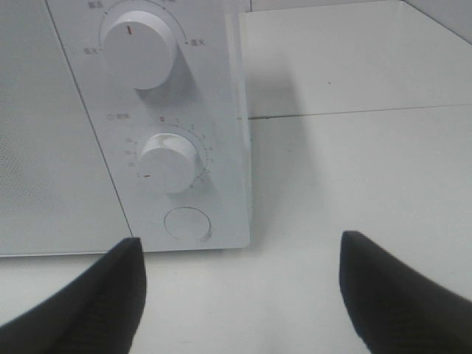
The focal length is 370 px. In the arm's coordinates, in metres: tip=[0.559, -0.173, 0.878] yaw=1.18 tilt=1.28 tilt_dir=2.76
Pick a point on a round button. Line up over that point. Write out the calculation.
Round button: at (186, 222)
Going straight down, the gripper lands: below the picture
Offset right in the picture ≈ -0.037 m
Offset up in the picture ≈ 0.119 m
Picture right, in the arm's axes = (cos(yaw), sin(yaw)) = (cos(1.18), sin(1.18)) = (0.381, 0.925)
Picture up, in the arm's axes = (-sin(yaw), cos(yaw)) = (-0.925, 0.381)
Move = offset right × picture right + offset up × picture up = -0.037 × (0.381, 0.925) + 0.119 × (-0.925, 0.381) = (-0.124, 0.011) m
New position = tip + move = (0.559, -0.173) + (-0.124, 0.011) = (0.435, -0.162) m
Length of the move = √((-0.124)² + 0.011²) = 0.124 m
Lined up to begin with (within 0.02 m)? 0.124 ≥ 0.02, so no
